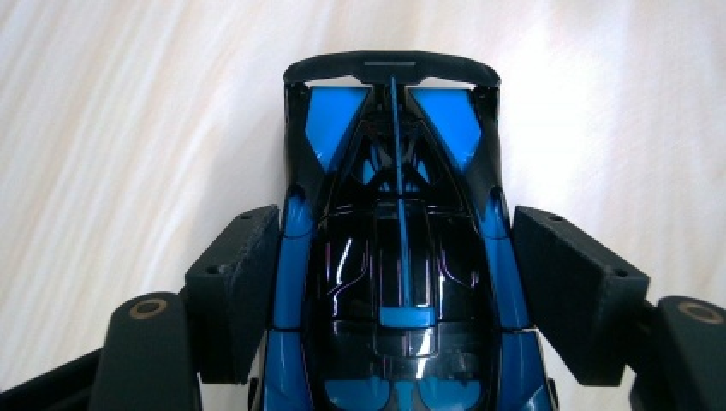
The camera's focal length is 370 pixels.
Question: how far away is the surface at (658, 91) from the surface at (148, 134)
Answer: 20.3 cm.

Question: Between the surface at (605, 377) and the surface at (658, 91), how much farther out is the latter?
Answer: 7.2 cm.

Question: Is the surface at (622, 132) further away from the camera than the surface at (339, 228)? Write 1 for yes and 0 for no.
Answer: 1

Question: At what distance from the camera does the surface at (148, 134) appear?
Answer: 15.3 cm.

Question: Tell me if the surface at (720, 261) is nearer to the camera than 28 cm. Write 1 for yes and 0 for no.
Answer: 1

